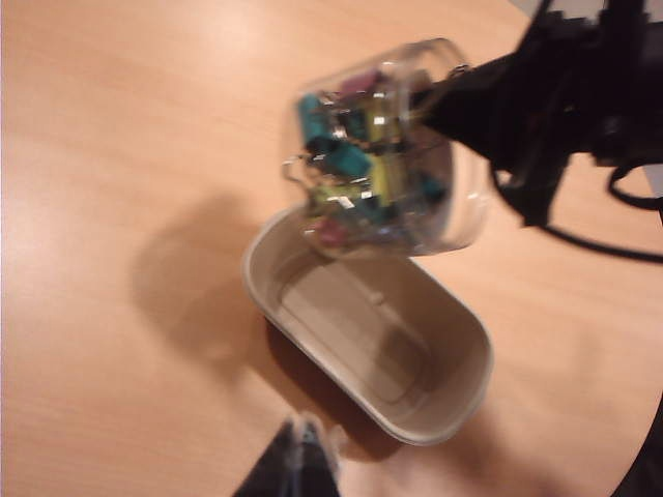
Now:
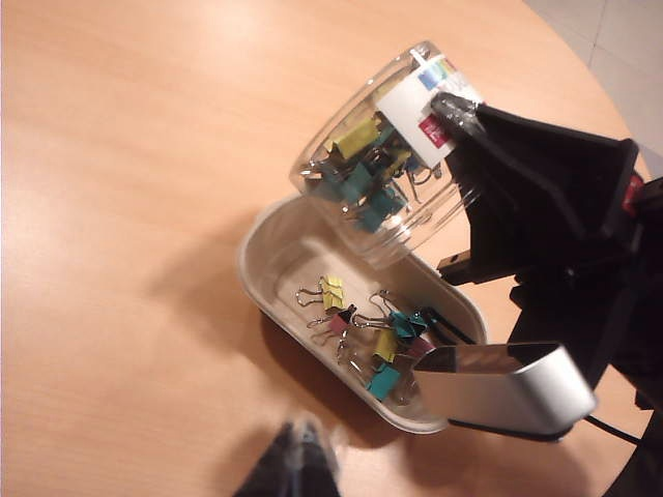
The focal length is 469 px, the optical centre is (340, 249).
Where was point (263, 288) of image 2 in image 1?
[268, 295]
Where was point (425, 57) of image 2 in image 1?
moved
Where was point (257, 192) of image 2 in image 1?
[257, 201]
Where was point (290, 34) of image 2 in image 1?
[289, 46]
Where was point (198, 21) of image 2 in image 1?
[198, 33]
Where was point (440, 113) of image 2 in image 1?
moved
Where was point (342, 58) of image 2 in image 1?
[340, 69]
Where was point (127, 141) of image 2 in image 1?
[128, 152]
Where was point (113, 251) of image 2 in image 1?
[114, 261]
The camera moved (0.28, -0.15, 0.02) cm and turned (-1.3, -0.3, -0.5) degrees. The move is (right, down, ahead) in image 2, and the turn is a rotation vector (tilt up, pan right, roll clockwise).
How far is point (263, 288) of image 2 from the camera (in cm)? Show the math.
In image 1: (268, 295)
Lens distortion: small
With the camera's turn undone = (268, 295) rotated by (1.3, 0.3, 0.5) degrees = (270, 284)
Parallax in x = 270 - 263 = 7 px, too small to triangulate
Depth by eye ≈ 35.3 cm
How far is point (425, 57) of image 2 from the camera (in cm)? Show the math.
In image 1: it moved, so can't triangulate
Depth by eye ≈ 20.5 cm
